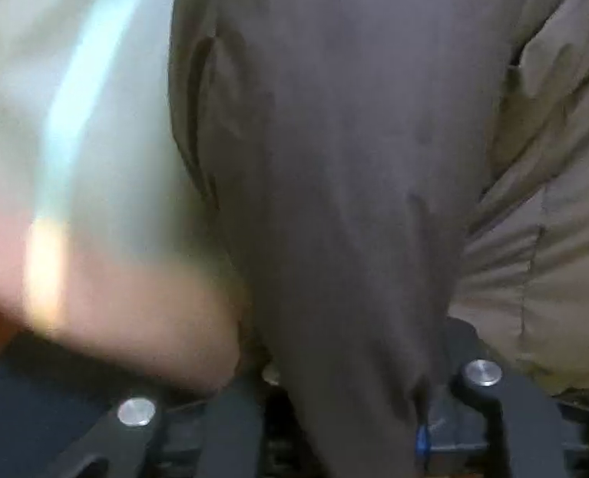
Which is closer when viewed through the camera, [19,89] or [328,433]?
[328,433]

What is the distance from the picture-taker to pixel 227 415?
7.4 cm

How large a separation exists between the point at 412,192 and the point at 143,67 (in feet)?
0.345

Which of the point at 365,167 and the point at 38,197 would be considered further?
the point at 38,197

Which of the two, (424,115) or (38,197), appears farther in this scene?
(38,197)

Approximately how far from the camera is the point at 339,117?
0.206 feet

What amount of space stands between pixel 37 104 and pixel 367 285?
0.128 metres

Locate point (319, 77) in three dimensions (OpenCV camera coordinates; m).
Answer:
(0.003, -0.022, 0.062)

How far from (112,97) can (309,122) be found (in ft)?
0.326

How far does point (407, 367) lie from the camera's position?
0.071 m

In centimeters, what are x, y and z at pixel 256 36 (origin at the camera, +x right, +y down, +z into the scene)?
(-0.6, -2.8, 6.2)

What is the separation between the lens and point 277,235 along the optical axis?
68mm

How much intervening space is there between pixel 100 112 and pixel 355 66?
0.342 feet

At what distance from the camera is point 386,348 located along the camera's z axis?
70mm

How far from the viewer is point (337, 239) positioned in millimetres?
66

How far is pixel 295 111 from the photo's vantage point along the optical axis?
6.2cm

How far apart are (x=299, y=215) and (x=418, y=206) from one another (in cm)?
1.8

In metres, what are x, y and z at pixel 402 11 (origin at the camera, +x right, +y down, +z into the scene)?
(0.015, -0.033, 0.062)

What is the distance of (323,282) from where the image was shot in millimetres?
68

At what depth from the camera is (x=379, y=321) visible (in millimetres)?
69
